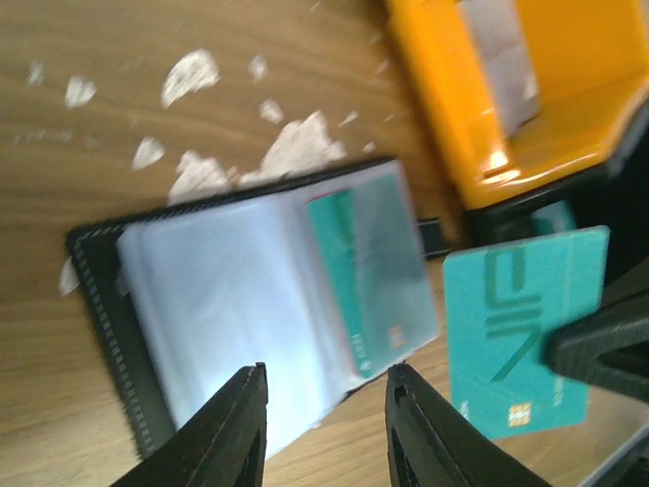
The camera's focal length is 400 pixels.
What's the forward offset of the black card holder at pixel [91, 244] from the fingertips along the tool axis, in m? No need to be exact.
Roughly 0.04 meters
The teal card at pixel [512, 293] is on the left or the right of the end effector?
Right
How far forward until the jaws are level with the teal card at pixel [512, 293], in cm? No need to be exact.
Roughly 4 centimeters
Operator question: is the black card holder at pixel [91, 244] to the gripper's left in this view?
Yes
